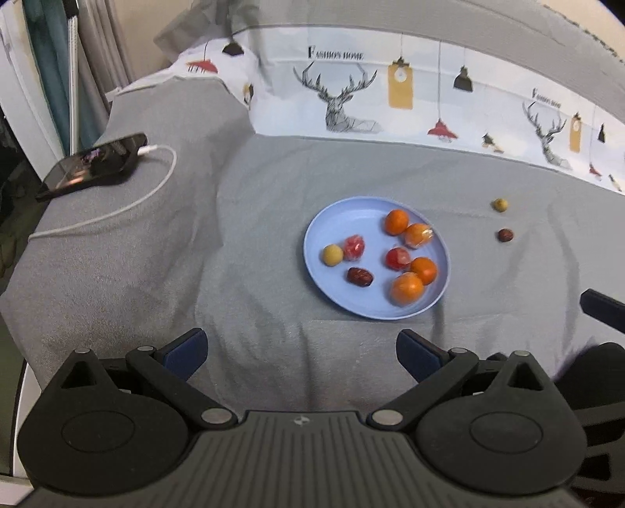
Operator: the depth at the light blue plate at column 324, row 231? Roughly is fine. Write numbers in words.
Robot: Sixteen inches
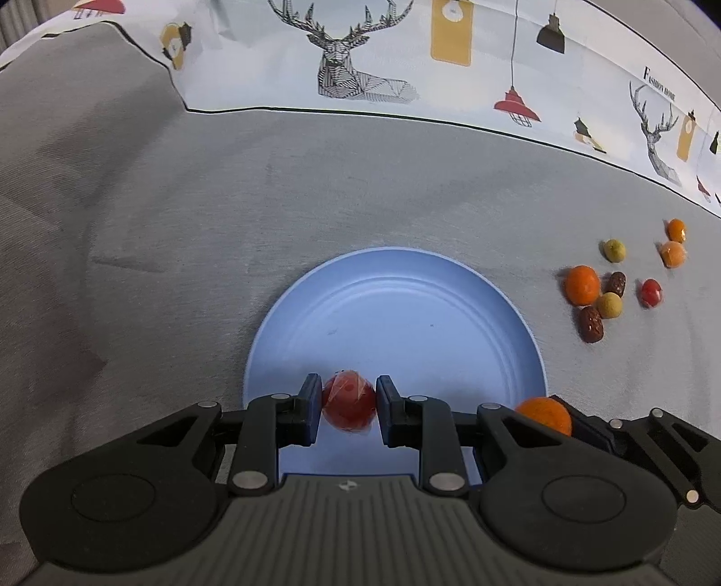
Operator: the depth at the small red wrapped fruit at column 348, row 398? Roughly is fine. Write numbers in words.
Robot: Five inches
